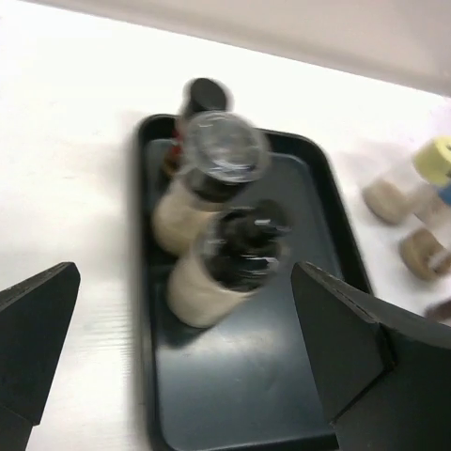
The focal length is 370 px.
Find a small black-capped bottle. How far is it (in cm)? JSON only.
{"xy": [236, 256], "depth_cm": 23.8}
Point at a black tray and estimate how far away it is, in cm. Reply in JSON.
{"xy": [230, 385], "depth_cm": 30.6}
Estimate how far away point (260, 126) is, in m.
0.484
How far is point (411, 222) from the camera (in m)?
0.483
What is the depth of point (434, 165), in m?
0.395
